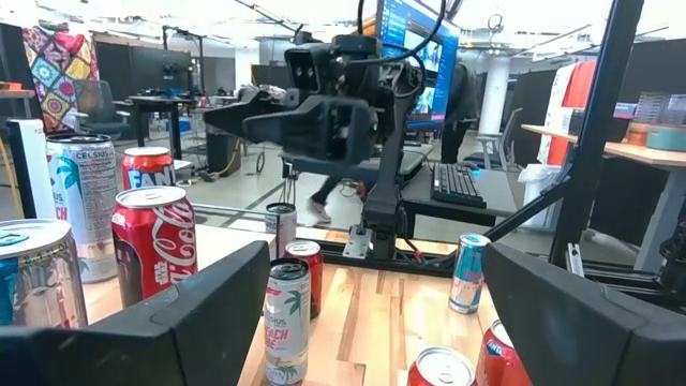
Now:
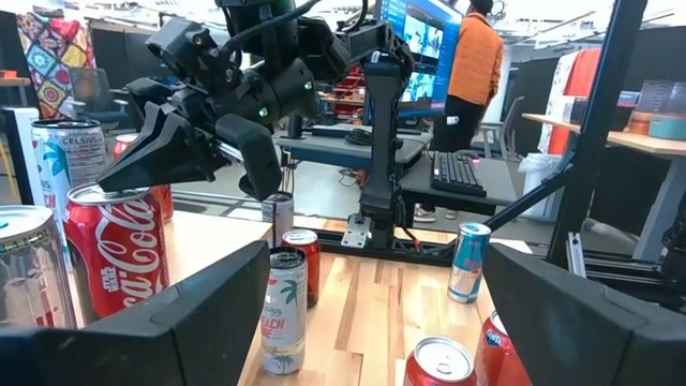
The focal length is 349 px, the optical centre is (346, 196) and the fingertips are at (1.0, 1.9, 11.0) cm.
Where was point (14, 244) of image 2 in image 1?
[38, 255]
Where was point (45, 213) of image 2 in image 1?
[63, 226]
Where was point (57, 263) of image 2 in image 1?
[73, 273]
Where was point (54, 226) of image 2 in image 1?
[71, 238]
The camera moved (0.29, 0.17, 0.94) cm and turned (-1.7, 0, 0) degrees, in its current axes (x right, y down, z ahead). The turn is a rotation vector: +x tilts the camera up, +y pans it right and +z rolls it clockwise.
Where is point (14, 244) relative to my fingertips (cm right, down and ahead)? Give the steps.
Same point in image 1: (38, 255)
Lens distortion: small
Corrected for the turn = (38, 255) rotated by (1.7, 0, 0) degrees = (39, 244)
Disparity in x = 39 - 14 = 25 px
Pixels from centre = 39 - 346 = -307 px
Depth = (focal length * move right - pixels from centre * move ahead) / disparity = (349 * 0.29 - (-307) * 0.94) / 25 = (101.21 - (-288.58)) / 25 = 389.79 / 25 = 15.6 cm
Right of the camera ≈ -15.1 cm
Down from the camera ≈ 2.2 cm
From the fingertips = (right, down, depth) - fingertips = (-15.1, 2.2, 15.6) - (1.0, 1.9, 11.0) = (-16.1, 0.3, 4.6) cm
Between the fingers? no
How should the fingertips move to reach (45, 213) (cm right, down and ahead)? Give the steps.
Same point in image 1: (63, 226)
Lens distortion: small
Corrected for the turn = (63, 226) rotated by (1.7, 0, 0) degrees = (64, 216)
Disparity in x = 64 - 45 = 19 px
Pixels from centre = 64 - 346 = -282 px
Depth = (focal length * move right - pixels from centre * move ahead) / disparity = (349 * 0.29 - (-282) * 0.94) / 19 = (101.21 - (-265.08)) / 19 = 366.29 / 19 = 19.3 cm
Right of the camera ≈ -16.9 cm
Down from the camera ≈ 1.0 cm
From the fingertips = (right, down, depth) - fingertips = (-16.9, 1.0, 19.3) - (1.0, 1.9, 11.0) = (-17.9, -0.9, 8.3) cm
Between the fingers? no
